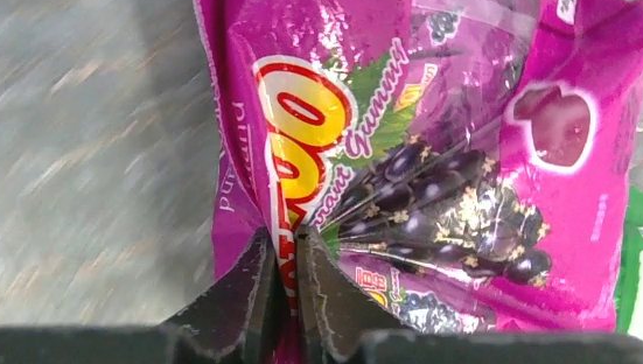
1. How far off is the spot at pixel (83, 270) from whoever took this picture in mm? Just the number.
159
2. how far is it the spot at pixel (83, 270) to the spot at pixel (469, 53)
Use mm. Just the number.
138
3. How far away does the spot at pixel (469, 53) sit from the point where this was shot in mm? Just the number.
148
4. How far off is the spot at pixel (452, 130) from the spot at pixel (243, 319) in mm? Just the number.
91
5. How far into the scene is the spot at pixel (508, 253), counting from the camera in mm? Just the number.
149
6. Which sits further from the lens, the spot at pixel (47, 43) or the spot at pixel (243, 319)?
spot at pixel (47, 43)
